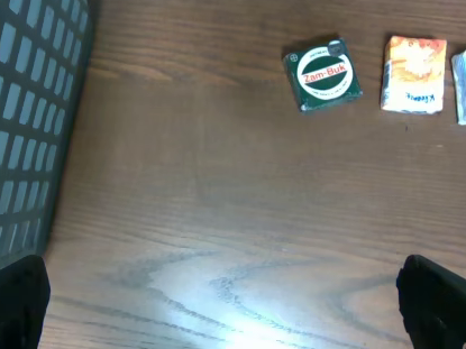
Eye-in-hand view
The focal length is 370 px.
gripper aperture needed for the packet at (412, 91) in cm? Just the number.
=> 5.6
